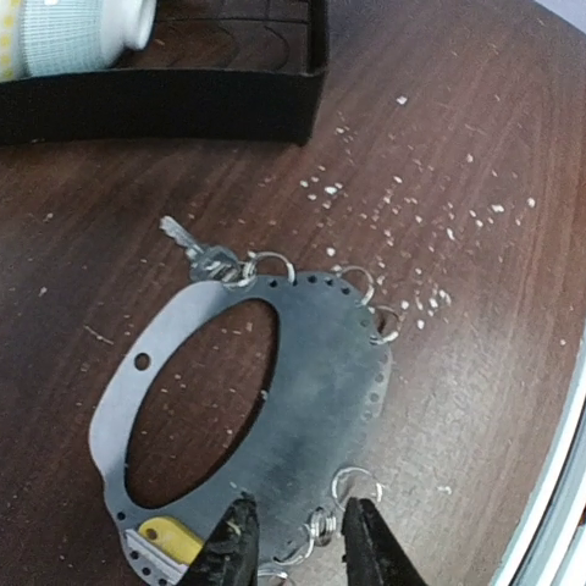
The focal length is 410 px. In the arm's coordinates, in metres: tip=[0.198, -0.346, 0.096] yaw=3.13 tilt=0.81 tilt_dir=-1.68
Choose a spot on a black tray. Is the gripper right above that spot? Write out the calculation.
Black tray: at (120, 103)
Where the gripper would land: (285, 488)
Offset right in the picture ≈ -0.088 m
Offset up in the picture ≈ 0.173 m
Picture right, in the arm's axes = (cos(yaw), sin(yaw)) = (cos(3.13), sin(3.13)) = (-1.000, 0.012)
Picture up, in the arm's axes = (-sin(yaw), cos(yaw)) = (-0.012, -1.000)
Move = offset right × picture right + offset up × picture up = -0.088 × (-1.000, 0.012) + 0.173 × (-0.012, -1.000) = (0.086, -0.174) m
Target = tip + move = (0.198, -0.346) + (0.086, -0.174) = (0.284, -0.520) m
Distance to move = √(0.086² + (-0.174)²) = 0.194 m
Lined up (within 0.02 m)? 0.194 ≥ 0.02, so no
